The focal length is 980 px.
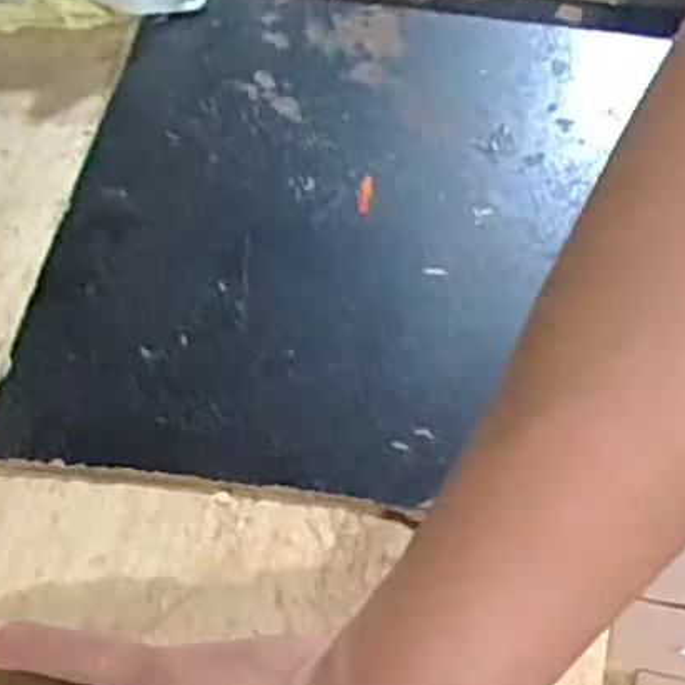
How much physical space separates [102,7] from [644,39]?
0.749 ft

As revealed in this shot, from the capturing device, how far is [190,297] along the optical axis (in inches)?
14.09

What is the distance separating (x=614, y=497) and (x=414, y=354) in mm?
154

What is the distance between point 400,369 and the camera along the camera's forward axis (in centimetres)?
33.9

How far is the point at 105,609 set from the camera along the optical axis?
12.08 inches

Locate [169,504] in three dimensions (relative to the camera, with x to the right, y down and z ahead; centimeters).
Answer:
(-5.5, 5.2, 32.3)

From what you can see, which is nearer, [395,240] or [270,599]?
[270,599]

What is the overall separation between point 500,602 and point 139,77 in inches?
11.49

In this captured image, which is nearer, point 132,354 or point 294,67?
point 132,354

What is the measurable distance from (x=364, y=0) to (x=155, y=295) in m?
0.171

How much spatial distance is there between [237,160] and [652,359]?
24.3cm

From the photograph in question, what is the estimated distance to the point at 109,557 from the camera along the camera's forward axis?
31.4 centimetres

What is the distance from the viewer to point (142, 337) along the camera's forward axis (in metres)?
0.354

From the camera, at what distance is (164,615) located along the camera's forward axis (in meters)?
0.304

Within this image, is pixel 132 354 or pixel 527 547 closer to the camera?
pixel 527 547

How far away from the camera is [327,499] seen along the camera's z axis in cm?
31.9

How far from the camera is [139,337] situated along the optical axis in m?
0.354

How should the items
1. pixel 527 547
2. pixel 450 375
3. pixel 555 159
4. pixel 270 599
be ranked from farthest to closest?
pixel 555 159, pixel 450 375, pixel 270 599, pixel 527 547

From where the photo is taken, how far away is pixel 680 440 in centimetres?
18.2

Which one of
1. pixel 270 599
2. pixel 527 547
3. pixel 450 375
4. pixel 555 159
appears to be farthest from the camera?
pixel 555 159

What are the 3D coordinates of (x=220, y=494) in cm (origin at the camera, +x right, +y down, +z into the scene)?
(-3.9, 4.9, 32.2)

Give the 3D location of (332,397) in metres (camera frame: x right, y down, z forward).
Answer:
(-0.003, 0.019, 0.337)

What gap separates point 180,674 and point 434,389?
0.122 metres
